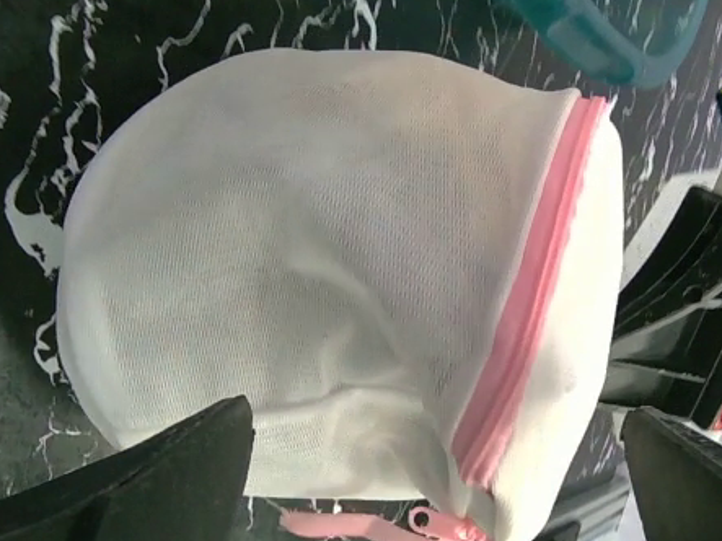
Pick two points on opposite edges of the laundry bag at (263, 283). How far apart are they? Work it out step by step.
Real span: about 14.9 cm
Edges: (64, 263), (612, 320)
Apparent span = sqrt((612 - 64)^2 + (320 - 263)^2) = 551 px
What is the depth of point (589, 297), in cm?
15.8
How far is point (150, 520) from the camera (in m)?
0.093
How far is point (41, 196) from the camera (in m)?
0.202
